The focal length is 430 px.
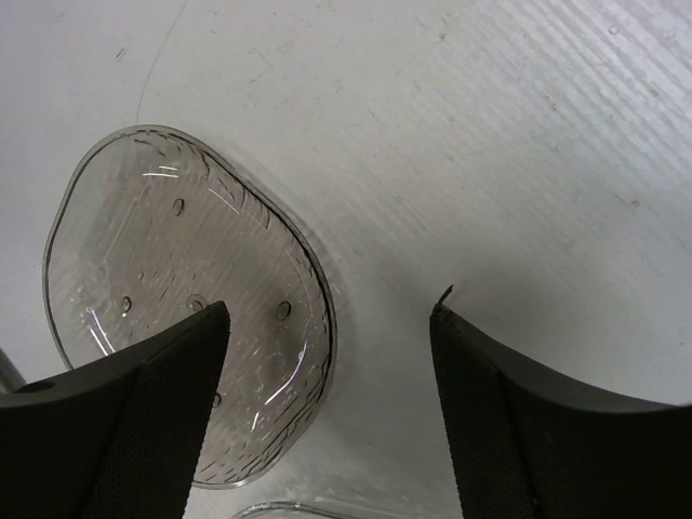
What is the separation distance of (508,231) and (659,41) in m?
0.062

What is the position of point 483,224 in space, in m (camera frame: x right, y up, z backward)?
(0.044, 0.013, -0.136)

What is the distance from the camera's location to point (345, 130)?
148 mm

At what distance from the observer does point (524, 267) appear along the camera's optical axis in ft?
0.440

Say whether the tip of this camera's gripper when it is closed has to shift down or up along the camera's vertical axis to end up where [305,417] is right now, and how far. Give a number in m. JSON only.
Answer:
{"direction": "down", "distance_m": 0.048}

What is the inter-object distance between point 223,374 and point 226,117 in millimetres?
111

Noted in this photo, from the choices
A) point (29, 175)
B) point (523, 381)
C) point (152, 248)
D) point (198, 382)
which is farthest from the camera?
point (29, 175)

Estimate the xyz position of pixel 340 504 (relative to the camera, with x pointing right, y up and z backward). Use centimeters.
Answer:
(-0.3, -10.2, -18.0)

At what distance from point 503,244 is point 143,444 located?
0.113 meters

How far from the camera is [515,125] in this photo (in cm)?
12.7

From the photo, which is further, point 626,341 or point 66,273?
point 66,273

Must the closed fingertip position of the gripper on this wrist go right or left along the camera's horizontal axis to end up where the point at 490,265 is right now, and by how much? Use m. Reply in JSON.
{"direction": "right", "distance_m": 0.053}

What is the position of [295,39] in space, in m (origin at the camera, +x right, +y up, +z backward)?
(-0.018, 0.080, -0.148)

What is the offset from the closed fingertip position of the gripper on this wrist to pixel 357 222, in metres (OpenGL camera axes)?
(0.010, 0.032, -0.004)

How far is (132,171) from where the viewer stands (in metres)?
0.190

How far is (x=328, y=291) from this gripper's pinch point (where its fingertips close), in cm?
1.5

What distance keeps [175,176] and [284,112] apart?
0.194ft

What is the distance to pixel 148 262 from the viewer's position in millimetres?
197

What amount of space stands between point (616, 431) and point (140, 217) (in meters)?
0.197

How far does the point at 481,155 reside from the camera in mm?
133

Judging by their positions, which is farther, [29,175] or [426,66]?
[29,175]

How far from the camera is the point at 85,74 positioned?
7.47 inches

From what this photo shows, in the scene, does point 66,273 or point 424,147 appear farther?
point 66,273

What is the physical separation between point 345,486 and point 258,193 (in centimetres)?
12.7

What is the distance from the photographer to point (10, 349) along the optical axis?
0.259m

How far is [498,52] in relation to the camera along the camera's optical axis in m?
0.125

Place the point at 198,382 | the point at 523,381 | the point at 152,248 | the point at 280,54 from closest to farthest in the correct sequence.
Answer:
the point at 523,381 < the point at 198,382 < the point at 280,54 < the point at 152,248
